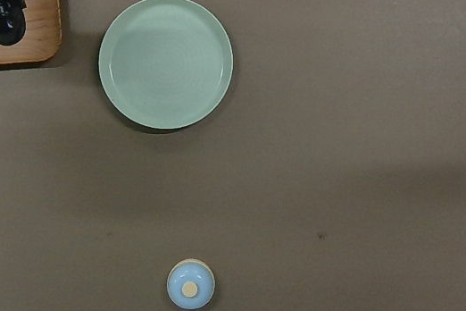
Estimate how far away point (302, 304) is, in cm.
83.1
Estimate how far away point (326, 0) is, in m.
0.872
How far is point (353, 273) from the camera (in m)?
0.836
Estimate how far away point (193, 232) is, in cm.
83.9
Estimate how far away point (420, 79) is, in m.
0.853
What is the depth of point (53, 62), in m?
0.850
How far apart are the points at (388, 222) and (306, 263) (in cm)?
12.7
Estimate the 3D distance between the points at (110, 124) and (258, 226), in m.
0.249
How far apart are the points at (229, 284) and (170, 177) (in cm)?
16.7
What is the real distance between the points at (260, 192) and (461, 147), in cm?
28.8
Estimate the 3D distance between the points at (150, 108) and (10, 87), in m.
0.199
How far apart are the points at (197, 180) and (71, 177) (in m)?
0.175
